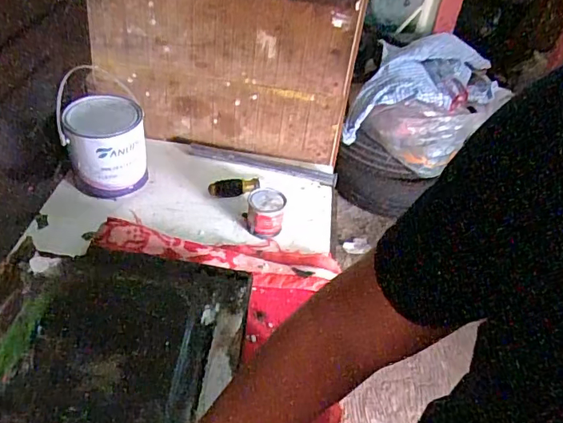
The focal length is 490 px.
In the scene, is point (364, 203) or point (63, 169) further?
point (364, 203)

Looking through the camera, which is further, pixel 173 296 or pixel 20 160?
pixel 20 160

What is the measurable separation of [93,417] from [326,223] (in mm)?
544

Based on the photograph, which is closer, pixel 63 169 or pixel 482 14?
pixel 63 169

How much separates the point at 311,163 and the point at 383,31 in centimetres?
138.4

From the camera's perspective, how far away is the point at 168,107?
3.427 feet

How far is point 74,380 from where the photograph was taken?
2.032ft

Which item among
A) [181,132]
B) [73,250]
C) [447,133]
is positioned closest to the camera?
[73,250]

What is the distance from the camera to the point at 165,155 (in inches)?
41.52

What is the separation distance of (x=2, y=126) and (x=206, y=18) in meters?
0.412

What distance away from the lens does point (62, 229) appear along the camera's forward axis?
88.0 cm

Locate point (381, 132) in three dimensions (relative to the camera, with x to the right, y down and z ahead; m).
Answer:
(0.350, -0.275, 1.720)

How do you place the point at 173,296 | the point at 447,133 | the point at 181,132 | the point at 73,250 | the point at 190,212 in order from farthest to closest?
the point at 447,133, the point at 181,132, the point at 190,212, the point at 73,250, the point at 173,296

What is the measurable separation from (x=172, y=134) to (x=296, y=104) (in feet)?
0.934

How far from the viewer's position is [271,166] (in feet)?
3.551

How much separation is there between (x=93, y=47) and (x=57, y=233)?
0.375 meters

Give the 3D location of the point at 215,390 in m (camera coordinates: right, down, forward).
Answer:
(-0.084, 0.226, 0.616)

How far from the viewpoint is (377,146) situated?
1754 millimetres

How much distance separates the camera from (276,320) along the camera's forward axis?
78.3cm

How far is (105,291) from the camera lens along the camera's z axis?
28.19 inches

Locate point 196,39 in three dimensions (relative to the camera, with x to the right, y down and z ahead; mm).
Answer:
(-165, -332, 939)

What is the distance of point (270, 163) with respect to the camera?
3.583 ft

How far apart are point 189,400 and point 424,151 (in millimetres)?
1349
